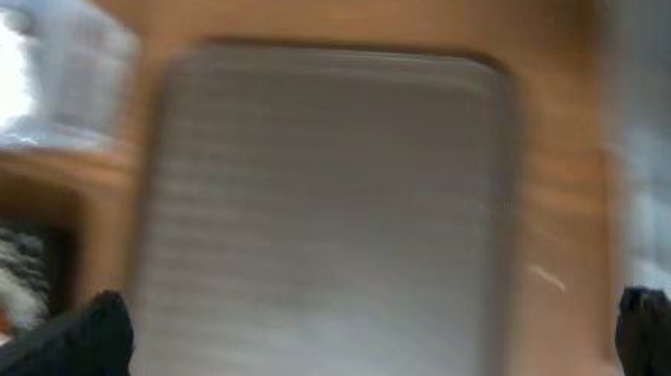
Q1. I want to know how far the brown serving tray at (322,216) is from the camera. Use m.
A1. Approximately 0.386 m.

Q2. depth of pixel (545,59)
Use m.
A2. Looks like 0.360 m.

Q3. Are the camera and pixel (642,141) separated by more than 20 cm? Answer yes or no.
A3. yes

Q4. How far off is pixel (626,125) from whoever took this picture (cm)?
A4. It's 34.4 cm away.

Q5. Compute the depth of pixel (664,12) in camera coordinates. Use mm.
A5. It's 340 mm away.

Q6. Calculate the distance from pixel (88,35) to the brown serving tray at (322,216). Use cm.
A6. ~23.7 cm

